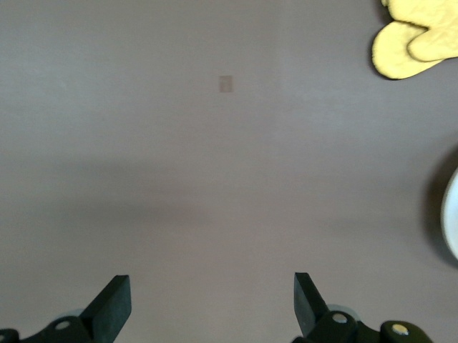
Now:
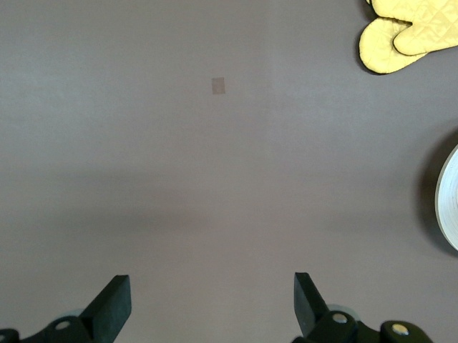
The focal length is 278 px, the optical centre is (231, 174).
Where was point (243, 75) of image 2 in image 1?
[252, 74]
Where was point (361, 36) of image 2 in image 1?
[374, 39]
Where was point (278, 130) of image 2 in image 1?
[284, 132]
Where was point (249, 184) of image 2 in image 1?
[252, 186]
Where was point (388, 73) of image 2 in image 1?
[401, 78]
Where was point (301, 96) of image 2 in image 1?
[310, 98]
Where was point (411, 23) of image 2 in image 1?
[428, 28]
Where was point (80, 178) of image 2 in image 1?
[80, 172]
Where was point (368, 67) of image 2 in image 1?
[380, 72]
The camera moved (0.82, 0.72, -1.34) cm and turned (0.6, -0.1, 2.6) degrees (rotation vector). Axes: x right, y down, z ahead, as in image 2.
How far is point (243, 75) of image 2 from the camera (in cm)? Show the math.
Match in image 1: (252, 74)
Lens distortion: small
Corrected for the turn = (252, 74) rotated by (-0.6, 0.1, -2.6) degrees = (248, 76)
Disparity in x = 248 − 243 = 5 px, too small to triangulate
Depth by eye ≈ 51.4 cm
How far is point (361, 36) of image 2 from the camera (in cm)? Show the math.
Match in image 1: (374, 39)
Lens distortion: small
Corrected for the turn = (374, 39) rotated by (-0.6, 0.1, -2.6) degrees = (368, 36)
Disparity in x = 368 − 361 = 7 px, too small to triangulate
Depth by eye ≈ 50.1 cm
